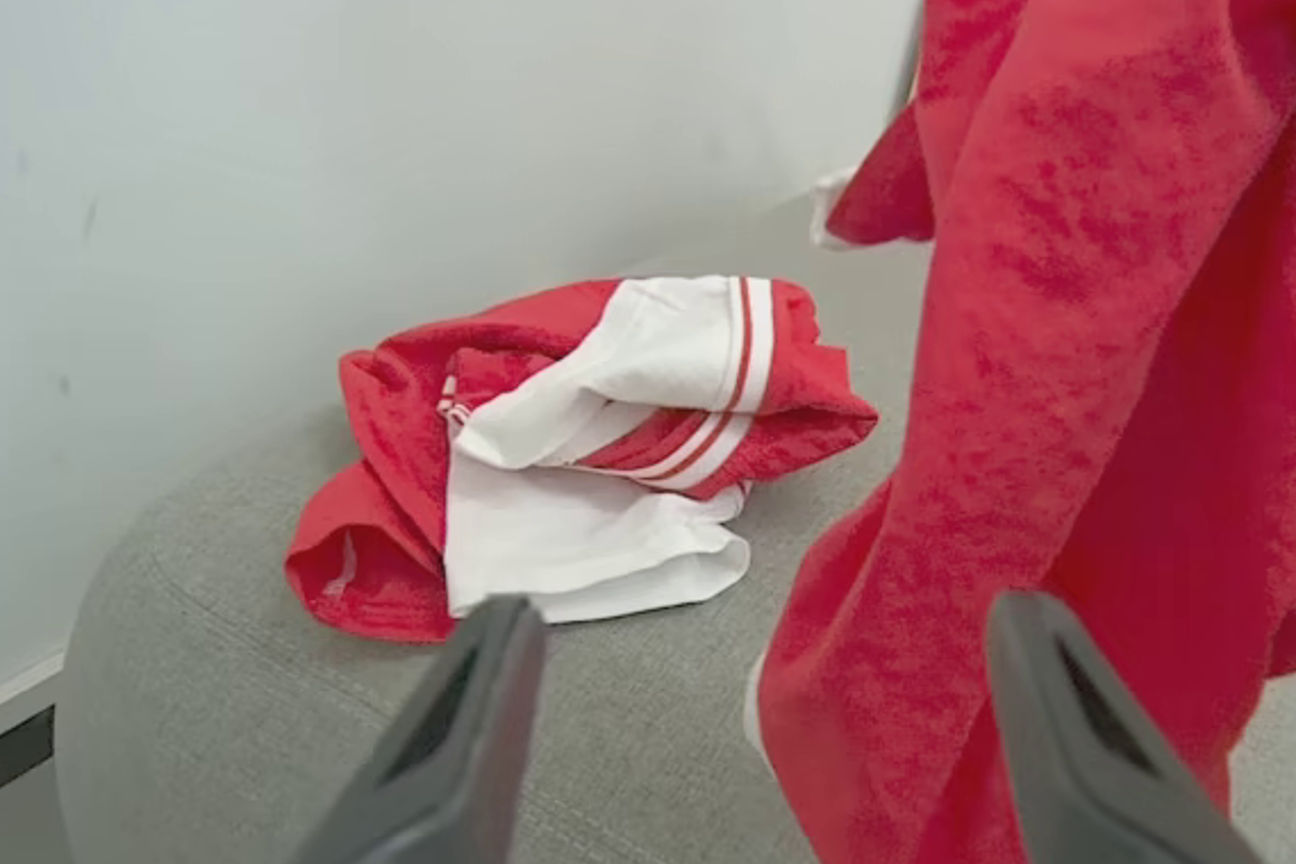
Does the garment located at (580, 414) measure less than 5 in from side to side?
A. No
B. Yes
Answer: A
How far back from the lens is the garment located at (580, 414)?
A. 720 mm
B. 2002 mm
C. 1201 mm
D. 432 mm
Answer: D
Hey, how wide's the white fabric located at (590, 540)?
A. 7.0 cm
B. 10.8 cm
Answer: B
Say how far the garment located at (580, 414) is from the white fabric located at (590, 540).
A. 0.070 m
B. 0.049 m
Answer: B
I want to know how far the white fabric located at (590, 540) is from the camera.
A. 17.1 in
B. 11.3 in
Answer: A
